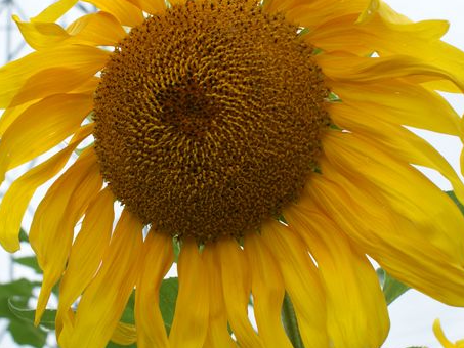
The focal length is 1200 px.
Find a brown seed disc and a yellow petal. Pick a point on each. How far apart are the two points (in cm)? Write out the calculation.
Brown seed disc: at (209, 118), depth ≈ 67.0 cm
Yellow petal: at (155, 318), depth ≈ 67.0 cm
Difference in the image plane ≈ 11.6 cm
Depth difference = 67.0 - 67.0 = 0.0 cm
Distance = √(difference in the image plane² + depth difference²) = √(11.6² + 0.0²) = 11.6 cm
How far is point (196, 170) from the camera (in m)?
0.68
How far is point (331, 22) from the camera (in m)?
0.67
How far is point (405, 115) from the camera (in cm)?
63.9
